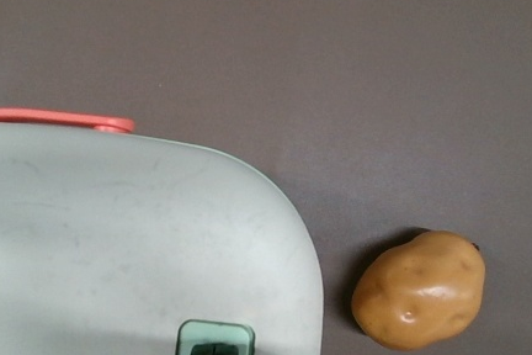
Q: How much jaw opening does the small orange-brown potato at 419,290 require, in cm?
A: Best guess: 6.5 cm.
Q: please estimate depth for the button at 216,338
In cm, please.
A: Roughly 15.6 cm from the viewpoint.
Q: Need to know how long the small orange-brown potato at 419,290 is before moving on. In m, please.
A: 0.091 m, roughly.
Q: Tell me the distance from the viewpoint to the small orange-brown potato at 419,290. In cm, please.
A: Maybe 29.1 cm.
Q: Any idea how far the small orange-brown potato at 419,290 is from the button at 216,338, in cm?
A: Close to 17.8 cm.
